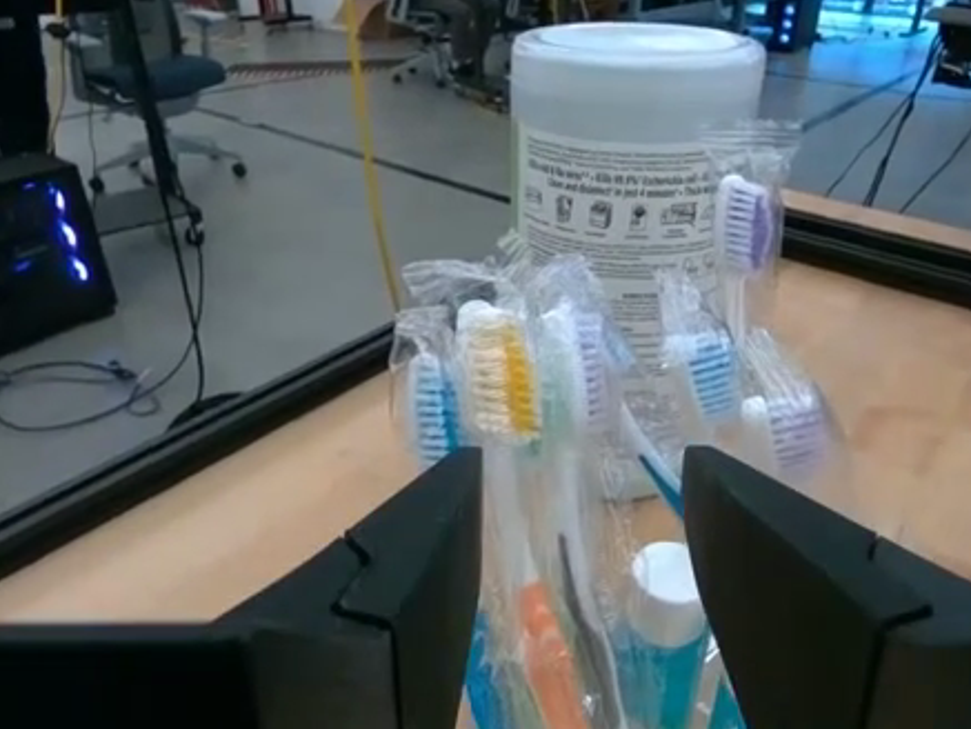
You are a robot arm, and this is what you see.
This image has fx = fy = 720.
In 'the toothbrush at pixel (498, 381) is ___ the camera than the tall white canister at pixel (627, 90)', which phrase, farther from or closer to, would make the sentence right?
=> Closer to.
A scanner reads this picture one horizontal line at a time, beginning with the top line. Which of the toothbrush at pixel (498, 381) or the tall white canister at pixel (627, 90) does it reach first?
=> The tall white canister.
